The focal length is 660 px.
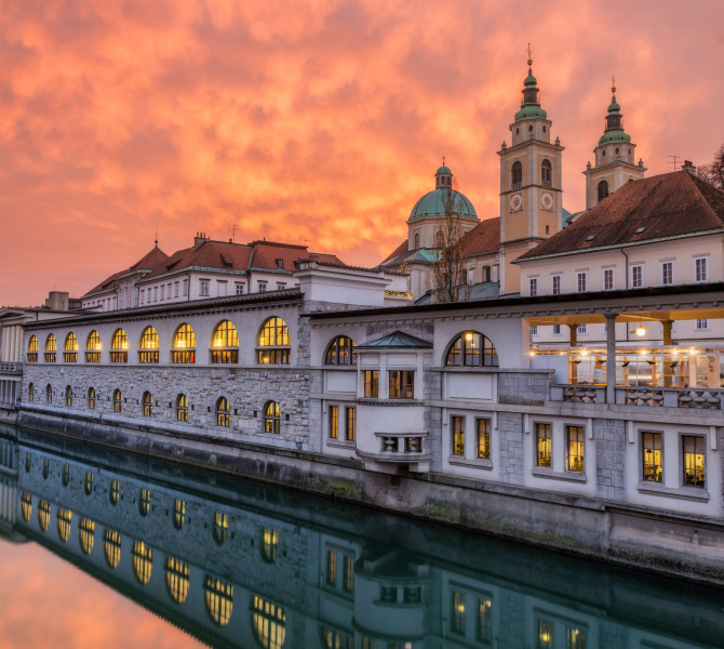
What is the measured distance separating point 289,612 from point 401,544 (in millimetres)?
5459

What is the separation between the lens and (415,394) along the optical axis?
25828mm

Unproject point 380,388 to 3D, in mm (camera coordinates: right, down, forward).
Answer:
(738, 2509, 25797)

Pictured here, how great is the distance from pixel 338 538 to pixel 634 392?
12.0m

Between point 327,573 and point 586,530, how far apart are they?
28.1 ft

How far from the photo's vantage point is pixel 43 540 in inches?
1066

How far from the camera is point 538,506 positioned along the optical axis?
874 inches

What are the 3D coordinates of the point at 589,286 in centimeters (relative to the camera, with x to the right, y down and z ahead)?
(1778, -300, 5166)

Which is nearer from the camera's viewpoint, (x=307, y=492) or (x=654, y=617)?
(x=654, y=617)

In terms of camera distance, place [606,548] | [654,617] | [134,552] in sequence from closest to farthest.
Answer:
1. [654,617]
2. [606,548]
3. [134,552]

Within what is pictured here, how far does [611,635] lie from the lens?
671 inches

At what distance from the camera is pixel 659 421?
19453mm

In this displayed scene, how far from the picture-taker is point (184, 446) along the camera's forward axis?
38781mm

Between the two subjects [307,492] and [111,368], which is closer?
[307,492]

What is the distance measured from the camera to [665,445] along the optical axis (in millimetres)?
19453

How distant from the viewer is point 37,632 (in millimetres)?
17609

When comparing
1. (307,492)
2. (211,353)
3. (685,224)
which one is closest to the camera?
(307,492)

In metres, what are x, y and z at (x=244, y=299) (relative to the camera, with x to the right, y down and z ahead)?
(-6.13, -1.33, 34.56)

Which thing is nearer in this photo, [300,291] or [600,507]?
[600,507]

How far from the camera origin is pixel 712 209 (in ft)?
147

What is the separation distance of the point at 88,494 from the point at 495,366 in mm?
22229

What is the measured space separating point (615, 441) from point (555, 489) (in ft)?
8.69

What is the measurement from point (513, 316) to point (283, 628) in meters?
12.6
